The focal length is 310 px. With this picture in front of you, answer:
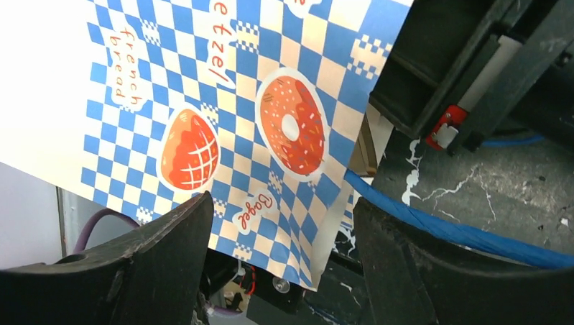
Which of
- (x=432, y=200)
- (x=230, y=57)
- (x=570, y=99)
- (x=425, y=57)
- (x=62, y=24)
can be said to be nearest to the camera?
(x=570, y=99)

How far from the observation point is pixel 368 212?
121 mm

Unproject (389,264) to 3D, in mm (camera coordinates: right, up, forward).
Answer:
(31, -31, 93)

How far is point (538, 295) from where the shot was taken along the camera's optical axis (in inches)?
1.66

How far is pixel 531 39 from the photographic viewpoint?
9.6 centimetres

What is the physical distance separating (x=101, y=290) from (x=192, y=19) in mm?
137

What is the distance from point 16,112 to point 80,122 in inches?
1.67

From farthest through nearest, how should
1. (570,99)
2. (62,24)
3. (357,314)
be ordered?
(357,314), (62,24), (570,99)

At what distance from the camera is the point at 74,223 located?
46.5 cm

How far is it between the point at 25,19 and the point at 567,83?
10.62 inches

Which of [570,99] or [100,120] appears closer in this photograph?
[570,99]

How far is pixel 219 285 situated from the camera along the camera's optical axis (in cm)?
28.4

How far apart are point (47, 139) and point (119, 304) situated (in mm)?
196

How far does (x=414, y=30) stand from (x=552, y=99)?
0.189ft

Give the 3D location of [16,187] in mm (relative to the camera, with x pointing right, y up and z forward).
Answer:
(-374, -34, 422)

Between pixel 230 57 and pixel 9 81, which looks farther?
pixel 9 81

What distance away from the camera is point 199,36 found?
0.527 feet

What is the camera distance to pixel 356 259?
0.273 metres

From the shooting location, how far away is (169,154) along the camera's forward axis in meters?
0.202

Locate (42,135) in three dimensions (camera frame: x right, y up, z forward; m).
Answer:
(-0.167, 0.018, 0.208)

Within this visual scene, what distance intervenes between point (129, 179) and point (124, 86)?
0.202ft

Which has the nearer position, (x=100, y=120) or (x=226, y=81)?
(x=226, y=81)

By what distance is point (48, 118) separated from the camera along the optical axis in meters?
0.205
